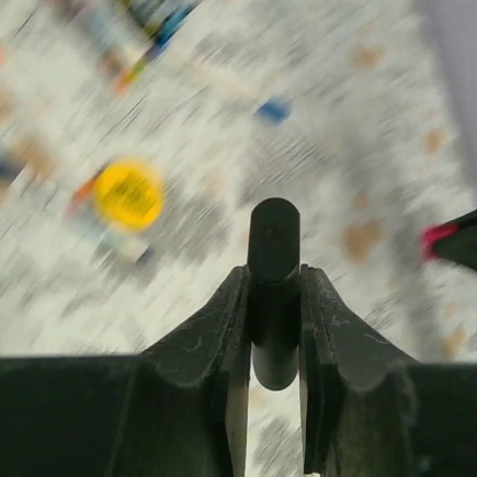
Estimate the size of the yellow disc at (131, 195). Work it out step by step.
Actual size: about 5.1 cm
Edges: (93, 195), (162, 195)
Size in the image = 162 - 93 = 69 px
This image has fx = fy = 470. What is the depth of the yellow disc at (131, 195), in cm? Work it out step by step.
Distance from the camera = focal length * actual size / size in the image = 470 * 5.1 / 69 = 34.7 cm
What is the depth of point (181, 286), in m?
0.358
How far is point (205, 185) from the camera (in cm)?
39.6
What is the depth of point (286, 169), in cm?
47.4
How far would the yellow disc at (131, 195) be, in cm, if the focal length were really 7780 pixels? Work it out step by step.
Distance from the camera = focal length * actual size / size in the image = 7780 * 5.1 / 69 = 575.0 cm
